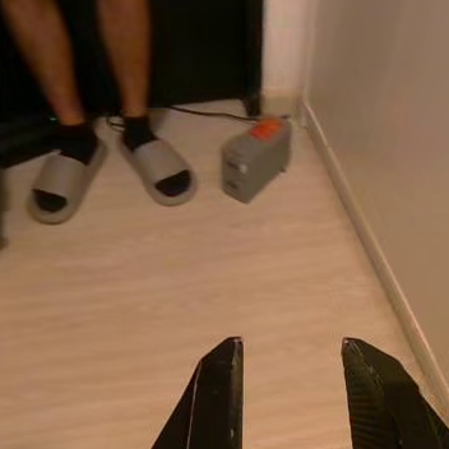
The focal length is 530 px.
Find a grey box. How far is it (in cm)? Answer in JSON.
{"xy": [257, 156], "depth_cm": 108.9}
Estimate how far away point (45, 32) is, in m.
0.957
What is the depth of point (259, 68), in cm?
122.6
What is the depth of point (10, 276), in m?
1.030
